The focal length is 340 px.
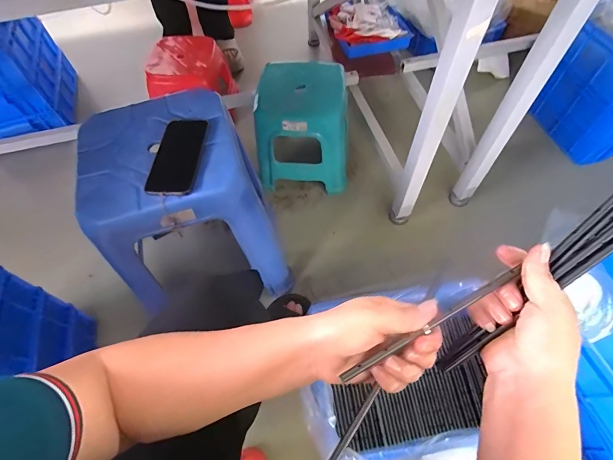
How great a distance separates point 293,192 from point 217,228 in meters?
0.257

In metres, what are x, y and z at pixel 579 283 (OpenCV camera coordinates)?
(0.619, 0.122, 0.763)

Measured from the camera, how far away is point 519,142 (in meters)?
1.006

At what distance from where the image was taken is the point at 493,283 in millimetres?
306

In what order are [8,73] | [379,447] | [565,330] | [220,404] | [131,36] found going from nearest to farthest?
[565,330], [220,404], [379,447], [8,73], [131,36]

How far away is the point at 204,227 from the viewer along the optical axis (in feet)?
3.317

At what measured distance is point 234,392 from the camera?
0.300 metres

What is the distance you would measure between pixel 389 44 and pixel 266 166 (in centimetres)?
60.4

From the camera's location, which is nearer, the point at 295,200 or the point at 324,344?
the point at 324,344

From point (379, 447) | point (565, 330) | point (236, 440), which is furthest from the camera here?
point (379, 447)

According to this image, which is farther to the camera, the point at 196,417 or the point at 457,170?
the point at 457,170

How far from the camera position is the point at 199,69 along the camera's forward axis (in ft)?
3.453

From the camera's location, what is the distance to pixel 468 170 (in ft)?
2.979

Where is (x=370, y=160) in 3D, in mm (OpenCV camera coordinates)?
(203, -222, 1070)

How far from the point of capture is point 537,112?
1148 millimetres

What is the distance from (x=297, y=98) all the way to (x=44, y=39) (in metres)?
1.059

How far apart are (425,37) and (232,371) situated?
1.368m

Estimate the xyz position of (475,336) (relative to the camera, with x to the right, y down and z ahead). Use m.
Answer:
(0.163, 0.103, 0.323)

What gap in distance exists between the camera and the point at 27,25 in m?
1.180

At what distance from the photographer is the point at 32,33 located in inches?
46.82

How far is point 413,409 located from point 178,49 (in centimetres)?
119.6

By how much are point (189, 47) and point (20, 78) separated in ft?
1.847

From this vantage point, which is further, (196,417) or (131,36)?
(131,36)
